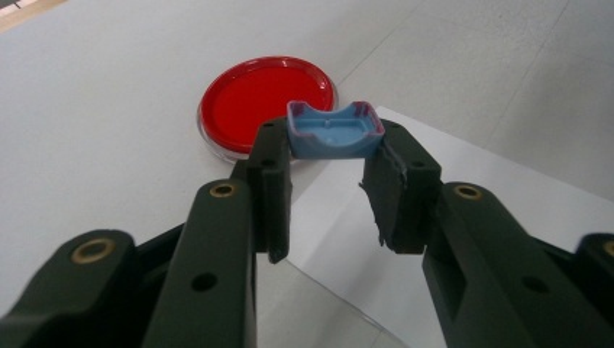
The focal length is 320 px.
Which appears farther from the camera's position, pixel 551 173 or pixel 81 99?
pixel 81 99

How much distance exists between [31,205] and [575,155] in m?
0.28

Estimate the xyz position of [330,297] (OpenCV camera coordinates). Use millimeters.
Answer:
(10, 50, 127)

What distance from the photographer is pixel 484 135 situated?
0.17 metres

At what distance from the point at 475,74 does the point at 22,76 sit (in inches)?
12.82

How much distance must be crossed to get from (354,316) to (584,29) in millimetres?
245

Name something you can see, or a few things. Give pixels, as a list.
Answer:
- smooth blue plastic cap (333, 132)

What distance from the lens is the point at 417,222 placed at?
0.270 feet

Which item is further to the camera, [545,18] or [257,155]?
[545,18]

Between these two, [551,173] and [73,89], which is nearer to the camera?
[551,173]

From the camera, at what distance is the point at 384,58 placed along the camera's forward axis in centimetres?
21.3

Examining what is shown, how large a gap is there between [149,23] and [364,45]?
185mm

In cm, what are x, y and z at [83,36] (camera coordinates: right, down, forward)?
(-19.0, -11.7, 26.5)

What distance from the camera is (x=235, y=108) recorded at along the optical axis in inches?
7.01

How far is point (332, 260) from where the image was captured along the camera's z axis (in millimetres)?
135

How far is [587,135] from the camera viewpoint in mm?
161

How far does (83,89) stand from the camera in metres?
0.22

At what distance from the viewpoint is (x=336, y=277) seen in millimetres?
131
